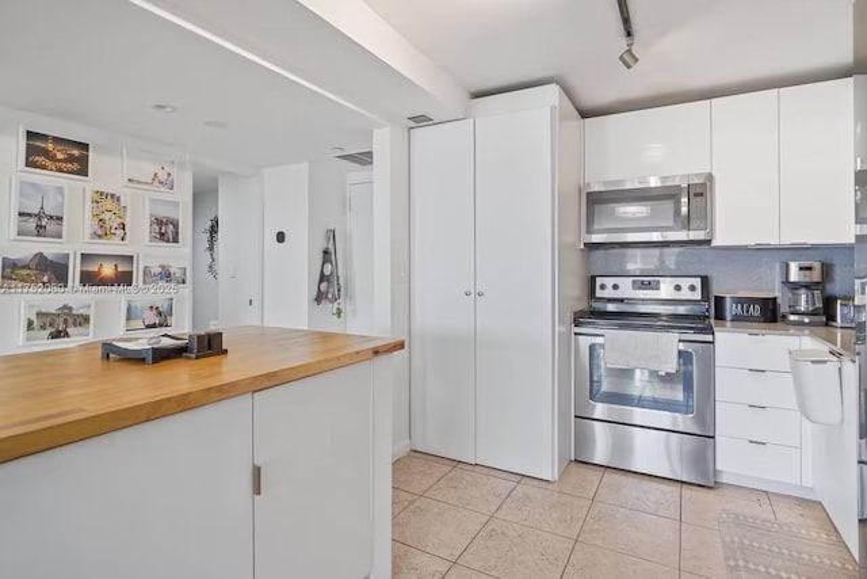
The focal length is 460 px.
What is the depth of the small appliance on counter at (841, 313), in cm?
263.1
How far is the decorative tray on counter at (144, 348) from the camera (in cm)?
141.4
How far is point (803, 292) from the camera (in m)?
2.77
